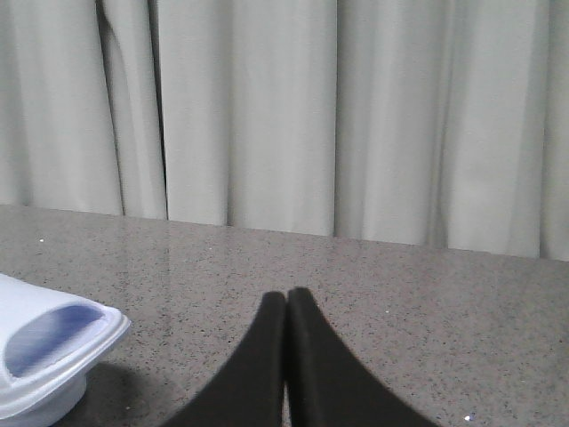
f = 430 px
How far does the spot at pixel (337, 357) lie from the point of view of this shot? ~8.0 cm
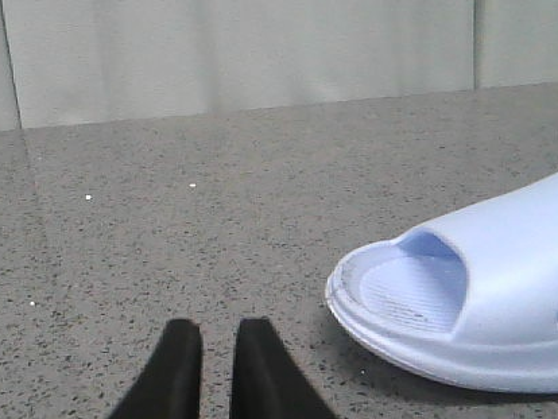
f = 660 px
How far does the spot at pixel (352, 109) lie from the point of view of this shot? ~61.8 cm
